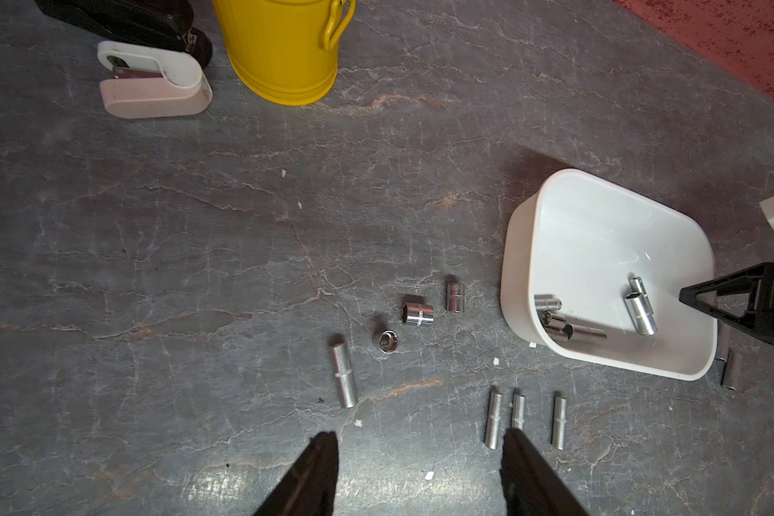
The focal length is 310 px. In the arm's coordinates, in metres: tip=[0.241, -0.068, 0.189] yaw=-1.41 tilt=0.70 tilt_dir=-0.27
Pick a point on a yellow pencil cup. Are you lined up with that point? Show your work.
Yellow pencil cup: at (283, 48)
Going straight down, the gripper lands at: (350, 369)
Gap right in the picture ≈ -0.059 m
Gap up in the picture ≈ 0.215 m
Picture right, in the arm's axes = (cos(yaw), sin(yaw)) = (cos(-1.41), sin(-1.41)) = (0.160, -0.987)
Picture up, in the arm's axes = (-sin(yaw), cos(yaw)) = (0.987, 0.160)
Move = gap right × picture right + gap up × picture up = -0.059 × (0.160, -0.987) + 0.215 × (0.987, 0.160) = (0.203, 0.093) m
Target = tip + move = (0.241, -0.068) + (0.203, 0.093) = (0.444, 0.025) m
Length of the move = √(0.203² + 0.093²) = 0.223 m
Lined up (within 0.02 m)? 0.223 ≥ 0.02, so no
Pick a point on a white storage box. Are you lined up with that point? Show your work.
White storage box: at (600, 237)
Going straight down, the gripper lands at: (350, 369)
Gap right in the picture ≈ 0.296 m
Gap up in the picture ≈ 0.130 m
Picture right, in the arm's axes = (cos(yaw), sin(yaw)) = (cos(-1.41), sin(-1.41)) = (0.160, -0.987)
Picture up, in the arm's axes = (-sin(yaw), cos(yaw)) = (0.987, 0.160)
Move = gap right × picture right + gap up × picture up = 0.296 × (0.160, -0.987) + 0.130 × (0.987, 0.160) = (0.176, -0.271) m
Target = tip + move = (0.241, -0.068) + (0.176, -0.271) = (0.417, -0.339) m
Length of the move = √(0.176² + (-0.271)²) = 0.323 m
Lined up (within 0.02 m)? 0.323 ≥ 0.02, so no
